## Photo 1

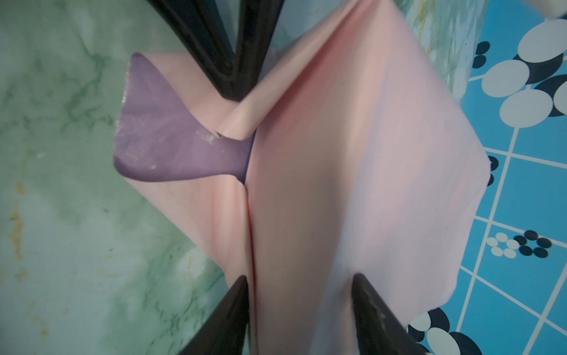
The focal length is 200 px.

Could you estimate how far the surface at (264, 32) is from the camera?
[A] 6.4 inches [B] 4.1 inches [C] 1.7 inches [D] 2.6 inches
[D] 2.6 inches

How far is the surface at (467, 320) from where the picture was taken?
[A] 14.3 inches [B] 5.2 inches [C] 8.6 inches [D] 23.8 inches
[A] 14.3 inches

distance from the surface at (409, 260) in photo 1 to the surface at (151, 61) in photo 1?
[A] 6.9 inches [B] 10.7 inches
[A] 6.9 inches

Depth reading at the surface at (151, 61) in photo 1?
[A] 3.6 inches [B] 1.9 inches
[A] 3.6 inches

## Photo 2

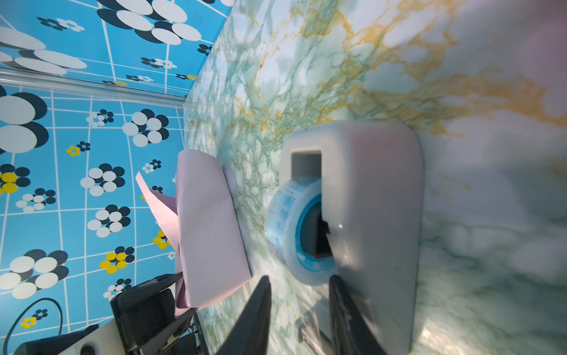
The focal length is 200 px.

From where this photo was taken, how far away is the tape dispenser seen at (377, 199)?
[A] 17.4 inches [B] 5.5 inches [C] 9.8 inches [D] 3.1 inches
[D] 3.1 inches

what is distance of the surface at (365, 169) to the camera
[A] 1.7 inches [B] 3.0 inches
[B] 3.0 inches

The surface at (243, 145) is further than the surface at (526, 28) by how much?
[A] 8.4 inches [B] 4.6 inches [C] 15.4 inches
[A] 8.4 inches

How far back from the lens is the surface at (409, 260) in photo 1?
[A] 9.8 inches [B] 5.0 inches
[B] 5.0 inches

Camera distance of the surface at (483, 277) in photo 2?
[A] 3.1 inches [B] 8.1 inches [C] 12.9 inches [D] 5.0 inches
[A] 3.1 inches

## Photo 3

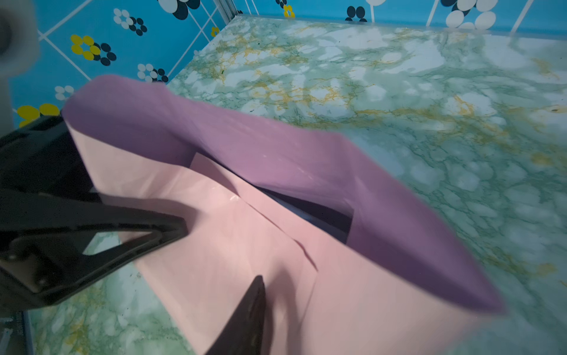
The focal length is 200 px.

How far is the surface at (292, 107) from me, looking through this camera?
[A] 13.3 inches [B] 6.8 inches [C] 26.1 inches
[A] 13.3 inches

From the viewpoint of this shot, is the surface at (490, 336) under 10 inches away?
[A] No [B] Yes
[B] Yes

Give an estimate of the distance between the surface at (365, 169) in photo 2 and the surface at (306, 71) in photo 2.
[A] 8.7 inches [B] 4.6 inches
[B] 4.6 inches

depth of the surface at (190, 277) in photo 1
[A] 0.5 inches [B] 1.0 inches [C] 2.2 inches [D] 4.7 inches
[D] 4.7 inches

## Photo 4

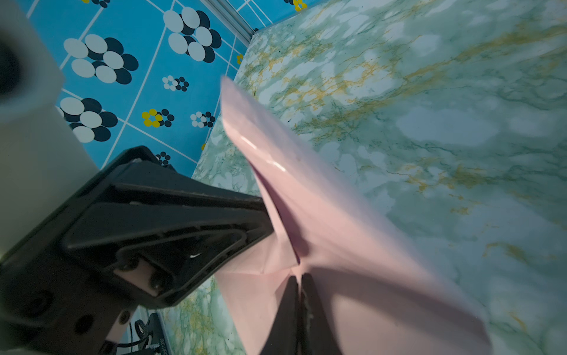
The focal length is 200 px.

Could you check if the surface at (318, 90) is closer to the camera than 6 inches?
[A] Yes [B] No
[B] No

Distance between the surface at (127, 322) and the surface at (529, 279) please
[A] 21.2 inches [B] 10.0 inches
[B] 10.0 inches

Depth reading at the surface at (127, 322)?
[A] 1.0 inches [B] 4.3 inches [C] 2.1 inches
[B] 4.3 inches

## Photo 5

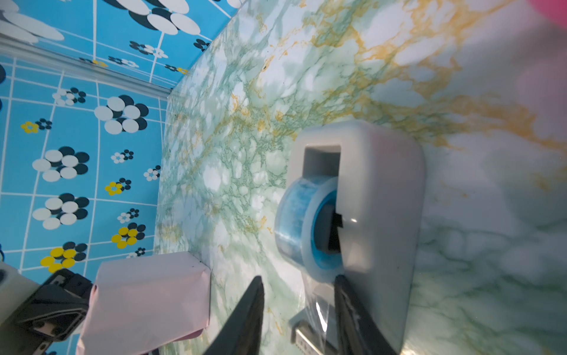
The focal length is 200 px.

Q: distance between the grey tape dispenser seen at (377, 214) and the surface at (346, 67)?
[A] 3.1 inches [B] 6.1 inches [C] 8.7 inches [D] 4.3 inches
[D] 4.3 inches

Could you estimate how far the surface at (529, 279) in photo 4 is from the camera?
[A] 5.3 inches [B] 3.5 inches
[A] 5.3 inches

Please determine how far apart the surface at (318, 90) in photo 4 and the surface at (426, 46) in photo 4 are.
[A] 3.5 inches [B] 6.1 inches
[B] 6.1 inches

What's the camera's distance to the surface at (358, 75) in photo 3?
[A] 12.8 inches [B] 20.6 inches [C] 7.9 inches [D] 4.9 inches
[A] 12.8 inches

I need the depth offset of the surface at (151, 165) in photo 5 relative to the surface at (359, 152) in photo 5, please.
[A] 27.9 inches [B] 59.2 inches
[A] 27.9 inches

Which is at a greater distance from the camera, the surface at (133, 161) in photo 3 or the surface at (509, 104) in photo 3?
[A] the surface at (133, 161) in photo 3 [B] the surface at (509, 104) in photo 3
[B] the surface at (509, 104) in photo 3

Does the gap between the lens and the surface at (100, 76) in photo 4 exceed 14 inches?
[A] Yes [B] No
[A] Yes

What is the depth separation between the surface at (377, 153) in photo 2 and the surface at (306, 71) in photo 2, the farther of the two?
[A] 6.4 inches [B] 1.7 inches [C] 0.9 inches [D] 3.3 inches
[D] 3.3 inches

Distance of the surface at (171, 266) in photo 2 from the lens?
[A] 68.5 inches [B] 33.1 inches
[B] 33.1 inches

